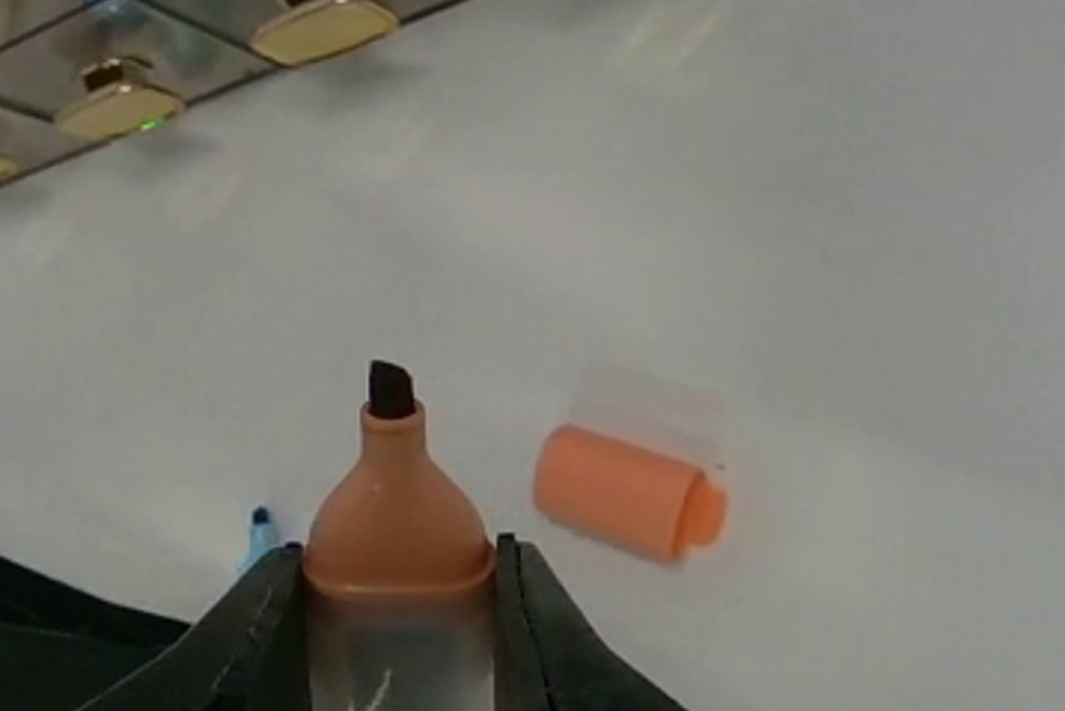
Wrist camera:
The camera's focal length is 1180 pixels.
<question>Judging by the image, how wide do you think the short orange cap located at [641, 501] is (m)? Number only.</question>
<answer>0.023</answer>
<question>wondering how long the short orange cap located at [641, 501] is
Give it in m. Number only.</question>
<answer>0.047</answer>
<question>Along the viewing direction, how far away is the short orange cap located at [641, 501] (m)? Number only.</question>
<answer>0.273</answer>
